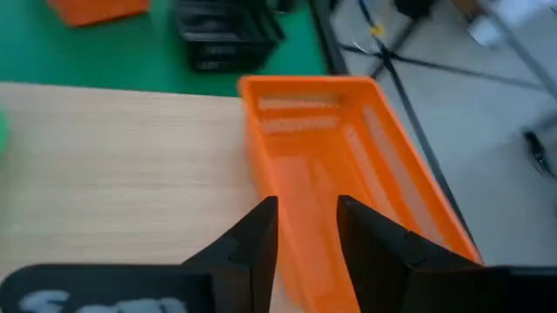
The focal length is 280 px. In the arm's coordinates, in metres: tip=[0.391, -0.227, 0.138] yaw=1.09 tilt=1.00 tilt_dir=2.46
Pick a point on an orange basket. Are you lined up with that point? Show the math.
Orange basket: pixel (83, 16)
Where the gripper would land if it went straight down: (253, 267)
Gap right in the image ~ -0.191 m
Gap up in the image ~ 0.240 m
Image right, in the arm's axes = (cos(yaw), sin(yaw)) = (cos(1.09), sin(1.09)) = (0.462, 0.887)
Image up, in the arm's axes = (-sin(yaw), cos(yaw)) = (-0.887, 0.462)
Move = gap right * image right + gap up * image up = -0.191 * (0.462, 0.887) + 0.240 * (-0.887, 0.462) = (-0.301, -0.059) m
Target = tip + move = (0.391, -0.227) + (-0.301, -0.059) = (0.090, -0.286) m
Length of the move = sqrt((-0.301)**2 + (-0.059)**2) = 0.307 m
Lined up (within 0.02 m)? 0.307 >= 0.02, so no
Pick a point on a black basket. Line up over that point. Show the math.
Black basket: pixel (221, 18)
Where the gripper would land if it went straight down: (253, 267)
Gap right in the image ~ -0.057 m
Gap up in the image ~ 0.319 m
Image right, in the arm's axes = (cos(yaw), sin(yaw)) = (cos(1.09), sin(1.09)) = (0.462, 0.887)
Image up, in the arm's axes = (-sin(yaw), cos(yaw)) = (-0.887, 0.462)
Move = gap right * image right + gap up * image up = -0.057 * (0.462, 0.887) + 0.319 * (-0.887, 0.462) = (-0.309, 0.097) m
Target = tip + move = (0.391, -0.227) + (-0.309, 0.097) = (0.082, -0.130) m
Length of the move = sqrt((-0.309)**2 + 0.097**2) = 0.324 m
Lined up already (within 0.02 m)? 0.324 >= 0.02, so no
